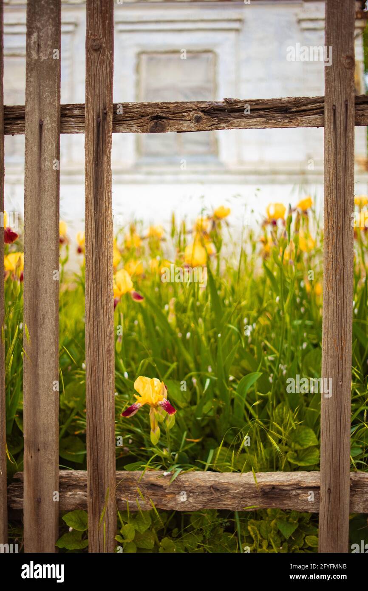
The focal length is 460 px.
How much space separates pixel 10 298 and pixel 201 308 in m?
0.65

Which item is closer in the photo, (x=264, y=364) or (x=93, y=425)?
(x=93, y=425)

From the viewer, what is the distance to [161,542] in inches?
44.8

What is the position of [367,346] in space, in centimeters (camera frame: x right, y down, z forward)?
(54, 15, 136)

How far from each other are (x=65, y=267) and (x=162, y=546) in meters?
4.16

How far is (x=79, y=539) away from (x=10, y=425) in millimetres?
352

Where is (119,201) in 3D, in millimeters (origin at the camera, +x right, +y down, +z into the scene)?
(-799, -1160, 5676)

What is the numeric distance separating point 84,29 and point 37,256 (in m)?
5.98

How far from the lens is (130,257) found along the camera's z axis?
2264 millimetres

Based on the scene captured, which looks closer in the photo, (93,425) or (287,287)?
(93,425)

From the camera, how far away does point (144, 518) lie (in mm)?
1127

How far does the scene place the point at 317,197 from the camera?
16.5 feet

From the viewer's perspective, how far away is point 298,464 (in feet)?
3.98

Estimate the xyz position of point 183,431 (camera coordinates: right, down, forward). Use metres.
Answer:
(0.00, 0.39, 1.31)

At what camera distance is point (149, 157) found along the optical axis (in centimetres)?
581

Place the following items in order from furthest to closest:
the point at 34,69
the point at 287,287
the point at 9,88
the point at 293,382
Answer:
the point at 9,88 → the point at 287,287 → the point at 293,382 → the point at 34,69

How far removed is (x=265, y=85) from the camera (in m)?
5.62

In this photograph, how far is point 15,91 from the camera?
5.65 m

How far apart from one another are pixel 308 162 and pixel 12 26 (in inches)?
160

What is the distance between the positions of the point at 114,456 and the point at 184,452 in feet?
0.87

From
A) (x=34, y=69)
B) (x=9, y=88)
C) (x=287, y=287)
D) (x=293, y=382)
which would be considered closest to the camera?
(x=34, y=69)

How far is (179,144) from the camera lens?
583cm
